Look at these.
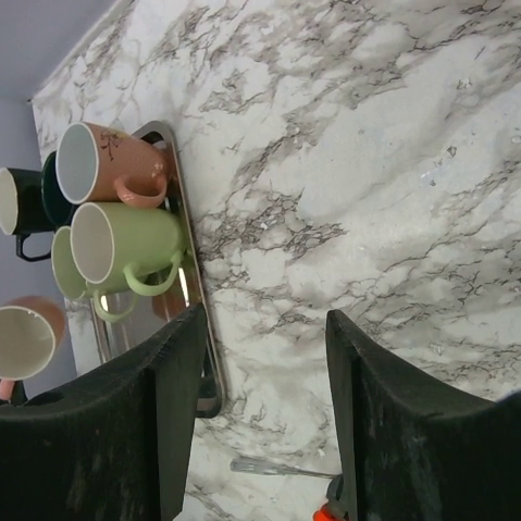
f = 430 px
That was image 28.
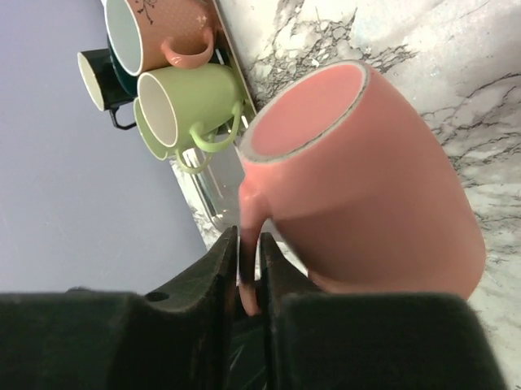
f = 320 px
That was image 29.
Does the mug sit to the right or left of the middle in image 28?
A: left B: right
A: left
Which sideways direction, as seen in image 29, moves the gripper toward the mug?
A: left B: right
B: right
